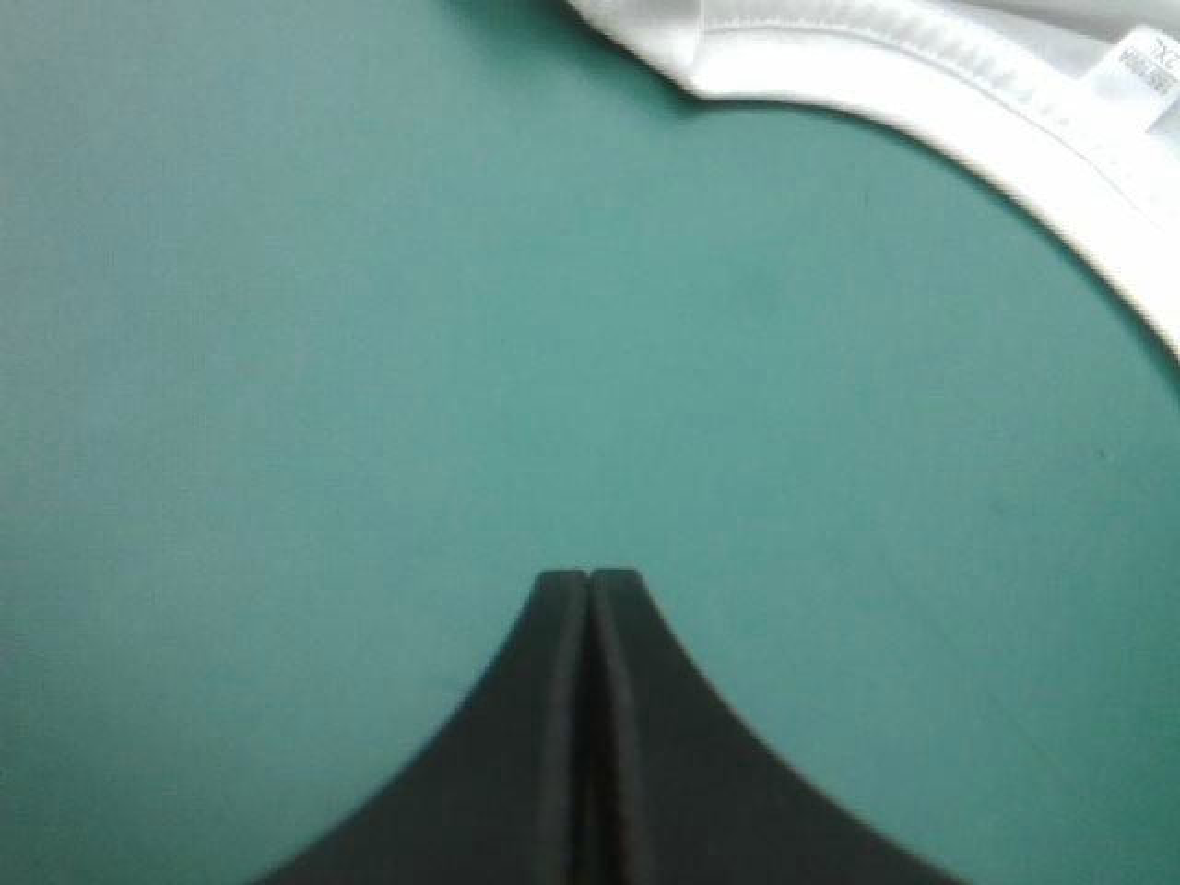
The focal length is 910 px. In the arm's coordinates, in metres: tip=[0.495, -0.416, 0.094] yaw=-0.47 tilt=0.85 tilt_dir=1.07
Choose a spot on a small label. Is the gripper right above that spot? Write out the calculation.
Small label: at (1144, 76)
Spot straight below the gripper: (592, 653)
Error right in the picture ≈ 0.108 m
Error up in the picture ≈ 0.106 m
Picture right, in the arm's axes = (cos(yaw), sin(yaw)) = (cos(-0.47), sin(-0.47)) = (0.892, -0.453)
Picture up, in the arm's axes = (-sin(yaw), cos(yaw)) = (0.453, 0.892)
Move = error right × picture right + error up × picture up = 0.108 × (0.892, -0.453) + 0.106 × (0.453, 0.892) = (0.144, 0.046) m
New position = tip + move = (0.495, -0.416) + (0.144, 0.046) = (0.639, -0.370) m
Distance to move = √(0.144² + 0.046²) = 0.151 m
Lined up (within 0.02 m)? 0.151 ≥ 0.02, so no
